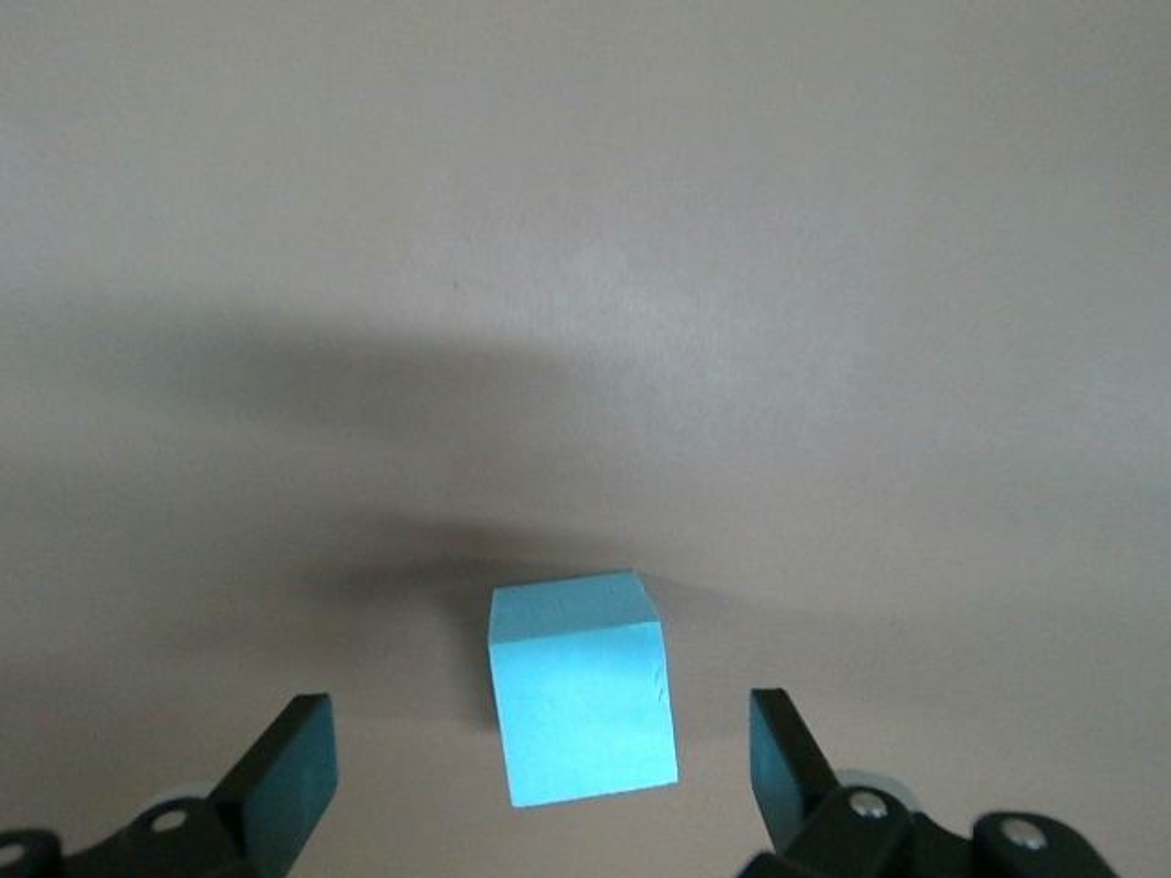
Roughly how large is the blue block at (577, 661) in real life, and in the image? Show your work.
Physical size ≈ 7.8 cm
Edges: (567, 581), (596, 795)
Size in pixels = √((596 - 567)² + (795 - 581)²) = 216 px
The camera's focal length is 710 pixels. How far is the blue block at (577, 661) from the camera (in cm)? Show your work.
Depth = focal length · physical size / size in pixels = 710 · 7.8 / 216 = 25.6 cm
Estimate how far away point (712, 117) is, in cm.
27.4
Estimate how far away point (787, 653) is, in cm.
30.6
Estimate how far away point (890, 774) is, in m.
0.319
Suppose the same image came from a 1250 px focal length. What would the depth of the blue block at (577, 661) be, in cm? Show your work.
Depth = focal length · physical size / size in pixels = 1250 · 7.8 / 216 = 45.1 cm
